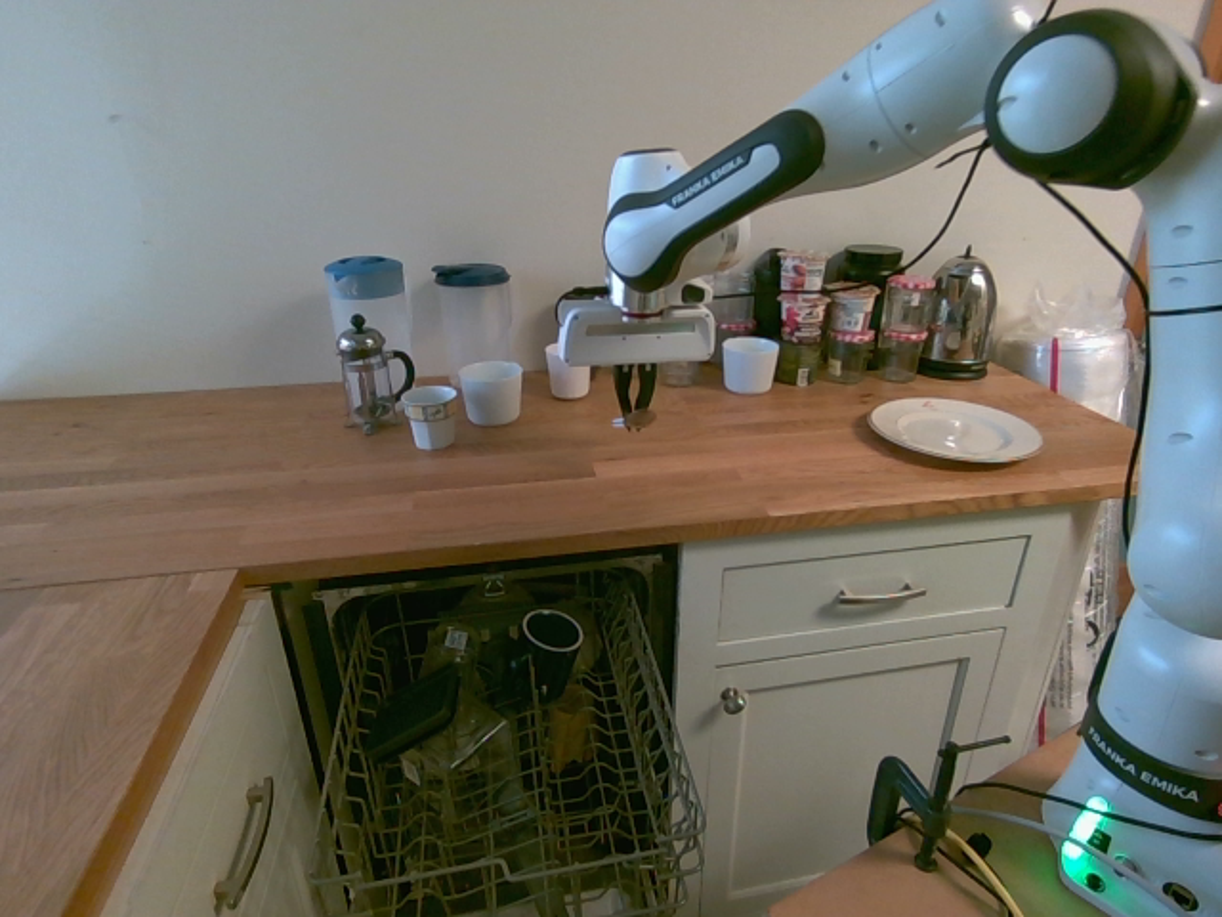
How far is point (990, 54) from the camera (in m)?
0.57
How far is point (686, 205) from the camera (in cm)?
73.7
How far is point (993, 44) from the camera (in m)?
0.57
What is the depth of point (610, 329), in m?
0.96
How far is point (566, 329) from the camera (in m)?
0.95
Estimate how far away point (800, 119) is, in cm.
66.7
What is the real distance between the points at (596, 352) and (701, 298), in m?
0.15
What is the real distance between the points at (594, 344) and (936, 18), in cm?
50.2
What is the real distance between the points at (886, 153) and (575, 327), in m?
0.41
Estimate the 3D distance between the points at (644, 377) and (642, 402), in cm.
3.5
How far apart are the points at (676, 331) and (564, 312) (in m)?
0.15
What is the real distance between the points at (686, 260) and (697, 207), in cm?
6.8
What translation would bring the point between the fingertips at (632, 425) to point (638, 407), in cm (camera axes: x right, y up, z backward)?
0.7, 2.2, 2.2
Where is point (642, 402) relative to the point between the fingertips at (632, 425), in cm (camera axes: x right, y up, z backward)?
1.2, 3.0, 2.5
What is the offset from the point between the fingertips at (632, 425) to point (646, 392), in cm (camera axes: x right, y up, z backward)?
1.7, 4.2, 3.0
